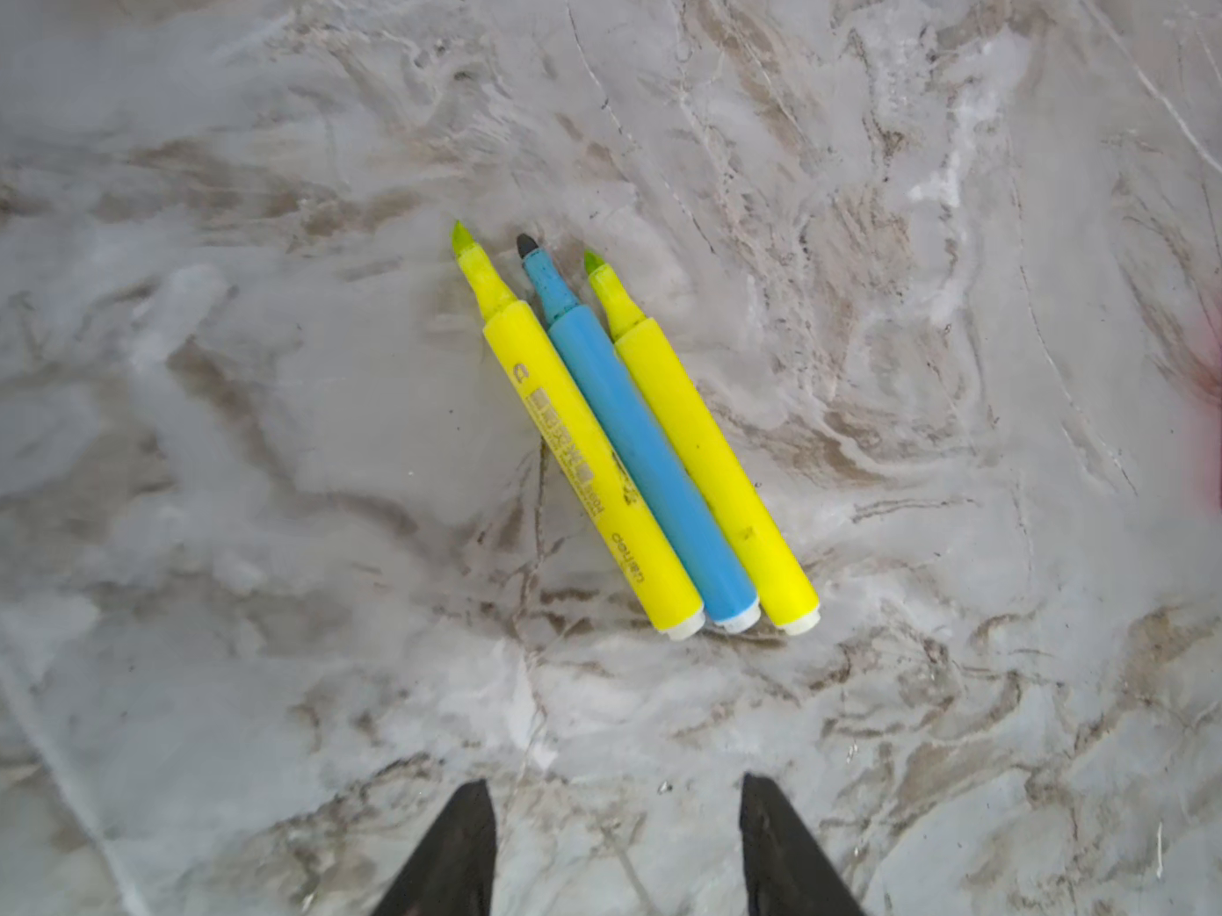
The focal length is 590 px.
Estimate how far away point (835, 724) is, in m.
0.19
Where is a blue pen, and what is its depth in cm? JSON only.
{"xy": [572, 325], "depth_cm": 16.6}
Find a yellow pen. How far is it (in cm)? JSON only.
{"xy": [560, 413], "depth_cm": 16.1}
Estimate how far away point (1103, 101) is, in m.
0.27
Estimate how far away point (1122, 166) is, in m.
0.27
